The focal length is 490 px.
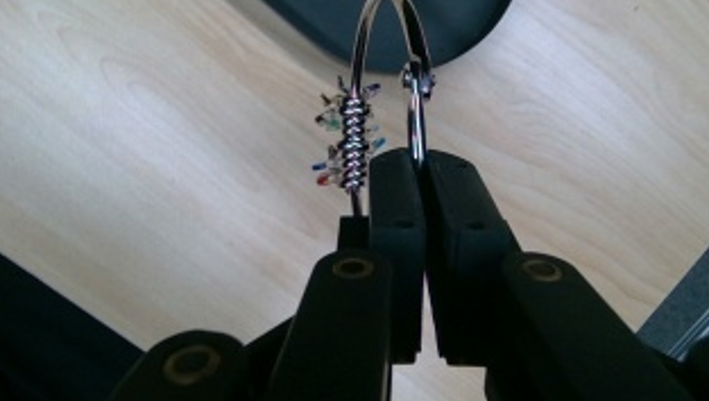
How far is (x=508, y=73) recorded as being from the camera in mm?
317

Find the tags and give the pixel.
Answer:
(349, 143)

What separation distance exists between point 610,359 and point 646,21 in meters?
0.34

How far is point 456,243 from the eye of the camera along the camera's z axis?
0.257ft

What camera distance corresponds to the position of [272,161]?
323 mm

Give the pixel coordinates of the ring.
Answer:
(390,73)

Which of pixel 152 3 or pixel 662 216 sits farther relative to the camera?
pixel 662 216

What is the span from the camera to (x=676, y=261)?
344mm

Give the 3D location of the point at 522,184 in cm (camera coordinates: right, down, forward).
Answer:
(11.4, -1.1, 33.0)

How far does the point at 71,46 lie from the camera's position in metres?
0.31

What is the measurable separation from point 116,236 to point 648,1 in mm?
384

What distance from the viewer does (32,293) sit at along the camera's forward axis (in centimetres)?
34.1

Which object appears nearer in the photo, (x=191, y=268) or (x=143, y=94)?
(x=143, y=94)

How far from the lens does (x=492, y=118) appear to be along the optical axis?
0.32 metres

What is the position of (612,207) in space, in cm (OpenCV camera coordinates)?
(18.0, 0.5, 33.5)

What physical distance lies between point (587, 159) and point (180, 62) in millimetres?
276

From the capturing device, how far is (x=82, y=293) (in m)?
0.34

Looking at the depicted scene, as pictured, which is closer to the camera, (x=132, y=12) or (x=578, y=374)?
(x=578, y=374)

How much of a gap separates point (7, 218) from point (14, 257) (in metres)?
0.03
